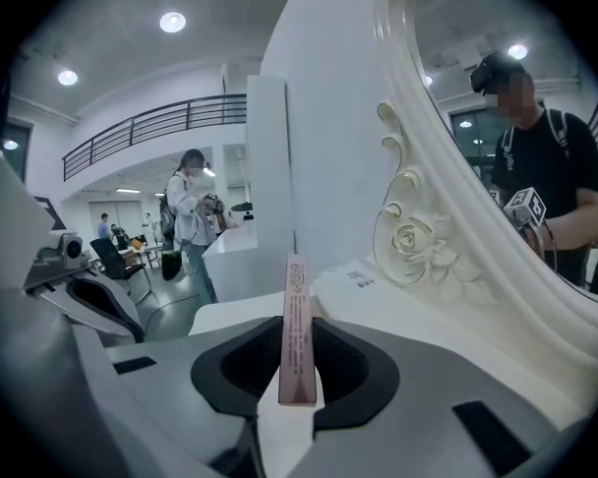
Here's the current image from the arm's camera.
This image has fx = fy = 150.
need distance pixel (411, 252) to pixel (239, 314)
I need it in centimetres. Just the number. 38.1
Tell me the distance from the camera to pixel (330, 157). I need it in centimetres. Just the number. 43.6
How far into the scene is pixel (239, 314), counting from the camera, in centimetres? Just the number. 32.7
